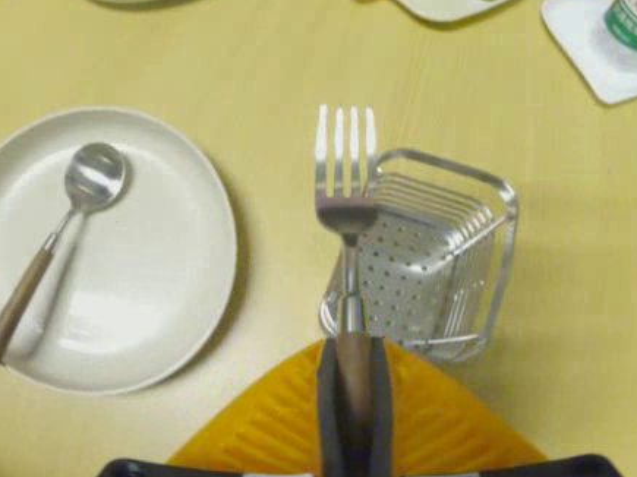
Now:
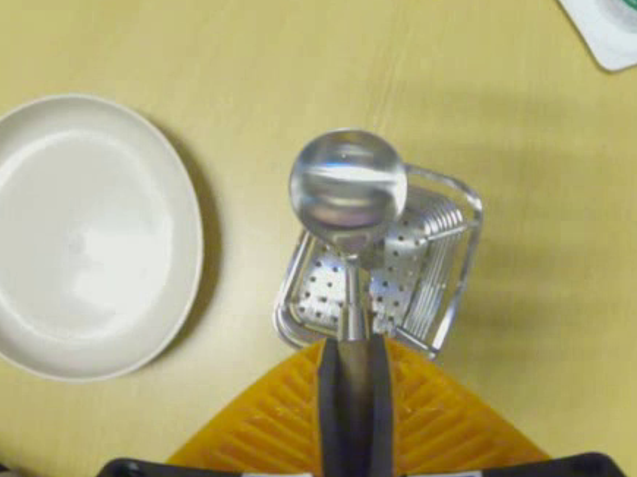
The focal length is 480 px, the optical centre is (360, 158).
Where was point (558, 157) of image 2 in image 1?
[566, 182]
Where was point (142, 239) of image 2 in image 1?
[167, 252]
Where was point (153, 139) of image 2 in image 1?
[184, 151]
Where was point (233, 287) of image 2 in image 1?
[260, 306]
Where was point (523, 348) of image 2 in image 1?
[545, 363]
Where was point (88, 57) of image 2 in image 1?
[117, 80]
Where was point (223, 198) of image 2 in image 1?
[252, 218]
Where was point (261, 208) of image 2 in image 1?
[290, 230]
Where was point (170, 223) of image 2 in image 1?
[198, 234]
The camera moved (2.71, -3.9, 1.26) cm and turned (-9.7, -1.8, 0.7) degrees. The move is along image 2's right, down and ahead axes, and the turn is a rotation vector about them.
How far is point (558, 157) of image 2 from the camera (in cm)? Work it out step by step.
Match in image 1: (566, 182)
Lens distortion: too large to triangulate
Estimated depth ≈ 33.8 cm
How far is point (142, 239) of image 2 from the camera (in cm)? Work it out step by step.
Match in image 1: (167, 252)
Lens distortion: too large to triangulate
Estimated depth ≈ 29.0 cm
